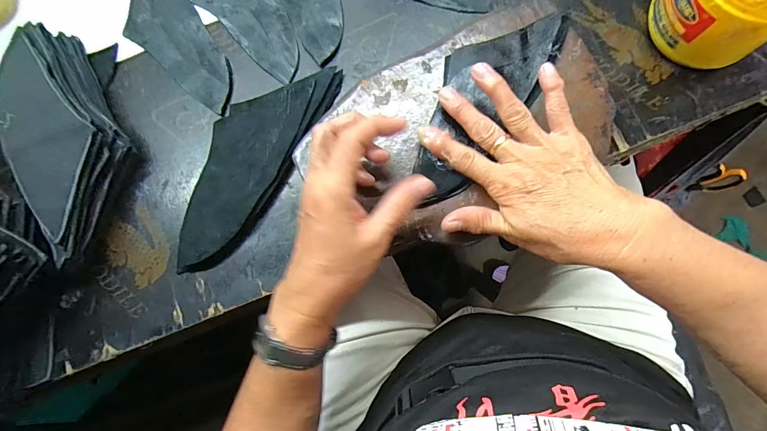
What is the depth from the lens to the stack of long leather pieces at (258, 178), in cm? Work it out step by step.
Edges: (296, 81), (179, 274)
True size parallel to the image plane ≈ 20.3 cm
Size in pixels = √((296 − 179)² + (274 − 81)²) = 226 px
Focal length ≈ 360 px
Distance from the camera = focal length × true size / size in pixels = 360 × 20.3 / 226 = 32.3 cm
